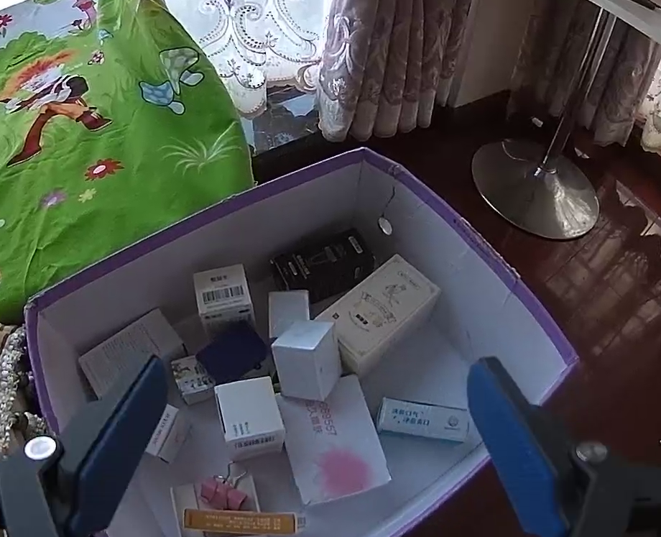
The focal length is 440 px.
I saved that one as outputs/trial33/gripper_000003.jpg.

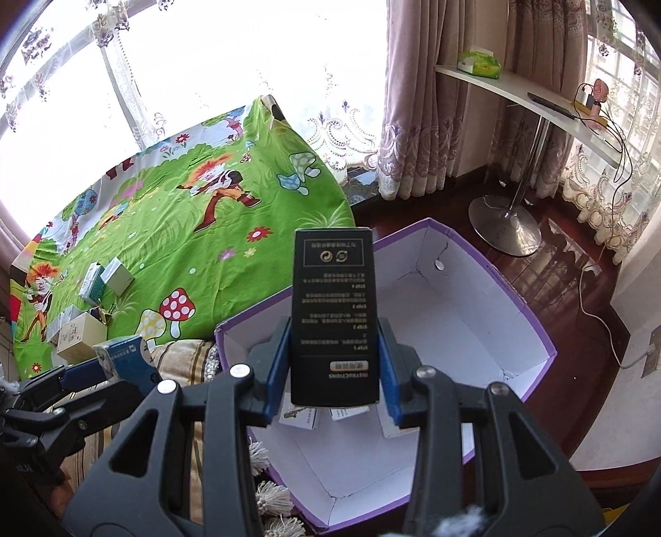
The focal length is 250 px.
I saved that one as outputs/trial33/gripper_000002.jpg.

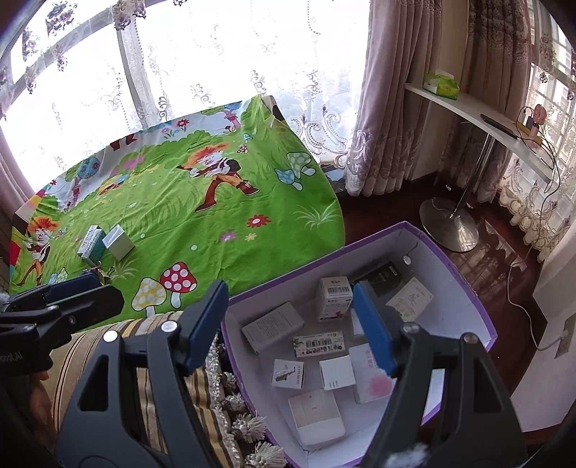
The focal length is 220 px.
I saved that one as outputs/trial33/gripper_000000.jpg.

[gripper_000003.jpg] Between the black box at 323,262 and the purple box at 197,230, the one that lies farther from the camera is the black box.
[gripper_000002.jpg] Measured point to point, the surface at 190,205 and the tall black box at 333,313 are 43 cm apart.
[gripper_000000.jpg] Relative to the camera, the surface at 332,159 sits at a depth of 113 cm.
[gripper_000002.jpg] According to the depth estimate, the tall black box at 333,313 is 11 cm from the camera.
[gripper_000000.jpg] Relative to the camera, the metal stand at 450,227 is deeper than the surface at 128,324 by 85 cm.
